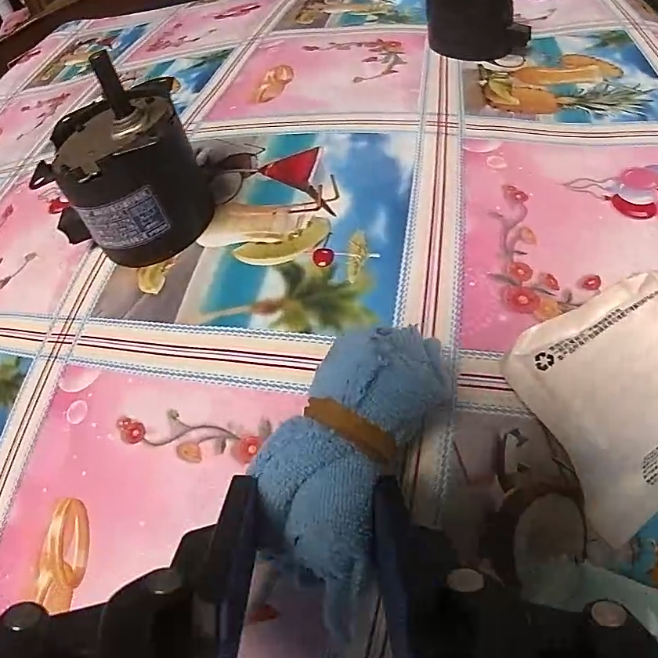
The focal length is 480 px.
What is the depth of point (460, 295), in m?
0.163
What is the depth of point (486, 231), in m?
0.176
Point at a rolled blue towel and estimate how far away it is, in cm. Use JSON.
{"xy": [352, 454], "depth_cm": 11.6}
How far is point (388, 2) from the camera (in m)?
0.333
